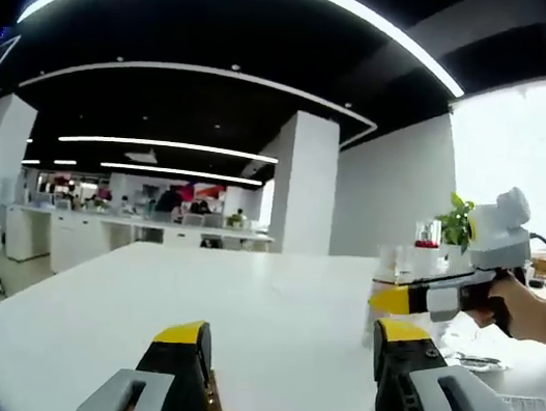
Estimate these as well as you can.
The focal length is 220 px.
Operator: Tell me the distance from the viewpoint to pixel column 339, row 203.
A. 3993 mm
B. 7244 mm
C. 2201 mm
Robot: A
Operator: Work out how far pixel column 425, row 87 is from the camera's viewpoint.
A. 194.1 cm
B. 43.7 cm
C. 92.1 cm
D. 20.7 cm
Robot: A
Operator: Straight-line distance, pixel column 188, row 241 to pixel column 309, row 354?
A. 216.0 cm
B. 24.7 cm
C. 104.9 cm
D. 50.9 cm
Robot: A
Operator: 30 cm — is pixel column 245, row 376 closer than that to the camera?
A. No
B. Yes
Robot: B
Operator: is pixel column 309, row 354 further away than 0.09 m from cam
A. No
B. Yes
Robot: B
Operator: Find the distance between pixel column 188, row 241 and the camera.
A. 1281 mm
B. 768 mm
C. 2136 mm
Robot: C
